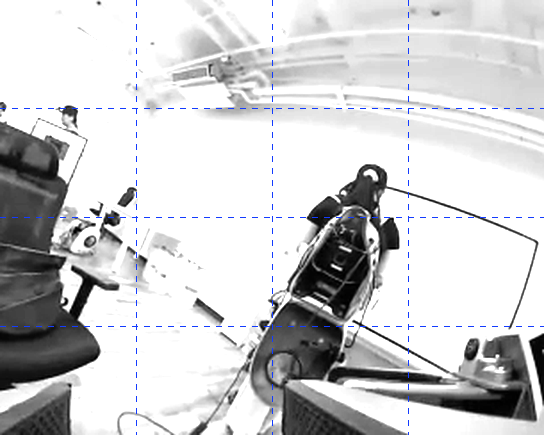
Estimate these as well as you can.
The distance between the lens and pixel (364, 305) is 4 ft.
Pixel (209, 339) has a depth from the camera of 8 ft.
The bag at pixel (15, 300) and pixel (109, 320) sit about 5 ft from each other.
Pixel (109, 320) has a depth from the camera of 6 ft.
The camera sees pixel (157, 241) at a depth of 13 ft.
